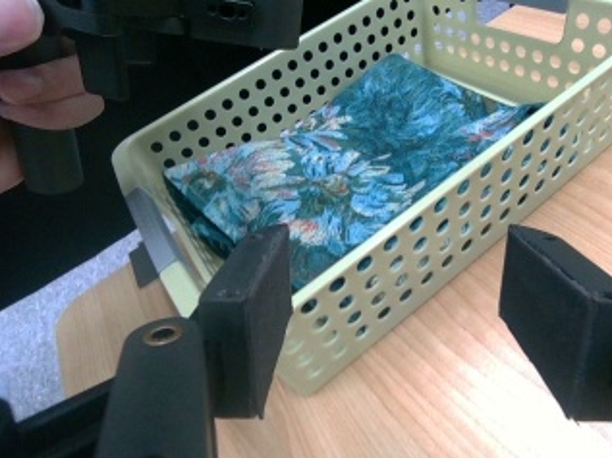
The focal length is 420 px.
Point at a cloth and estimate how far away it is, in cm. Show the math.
Position in the image: (358, 163)
Edges: (215, 239), (486, 98)
Size in pixels = √((486 − 215)² + (239 − 98)²) = 305 px
Physical size ≈ 21.4 cm
Depth = focal length × physical size / size in pixels = 420 × 21.4 / 305 = 29.5 cm
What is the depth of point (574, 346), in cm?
7.5
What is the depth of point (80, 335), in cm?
29.3
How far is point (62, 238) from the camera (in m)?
0.93
